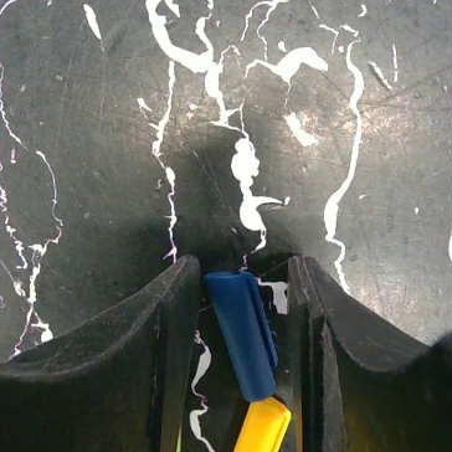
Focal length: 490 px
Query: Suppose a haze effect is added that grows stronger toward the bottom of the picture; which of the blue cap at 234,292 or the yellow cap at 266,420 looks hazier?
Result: The yellow cap
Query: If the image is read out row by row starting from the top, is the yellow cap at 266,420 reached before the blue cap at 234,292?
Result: No
